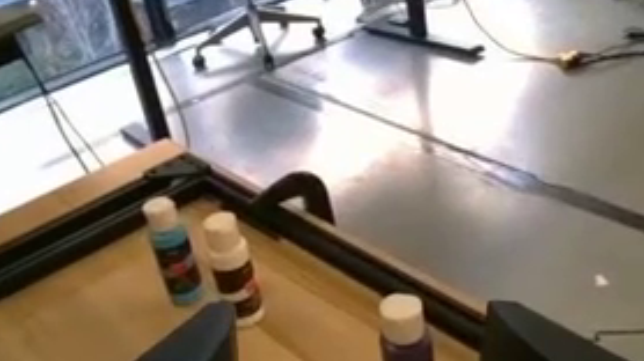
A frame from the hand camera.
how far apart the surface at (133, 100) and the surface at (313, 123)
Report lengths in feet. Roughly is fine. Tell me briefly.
~3 feet
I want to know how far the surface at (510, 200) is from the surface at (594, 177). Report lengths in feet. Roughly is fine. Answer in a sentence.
It comes to 1 foot.
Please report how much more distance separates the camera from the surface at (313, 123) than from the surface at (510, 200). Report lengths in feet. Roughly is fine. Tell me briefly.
About 2 feet further away.
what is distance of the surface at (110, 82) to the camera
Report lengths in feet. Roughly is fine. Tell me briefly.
About 12 feet from the camera.
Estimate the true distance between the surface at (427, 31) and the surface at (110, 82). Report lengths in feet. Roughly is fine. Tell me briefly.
~5 feet
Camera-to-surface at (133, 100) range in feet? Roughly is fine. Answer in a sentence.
Its depth is about 11 feet.
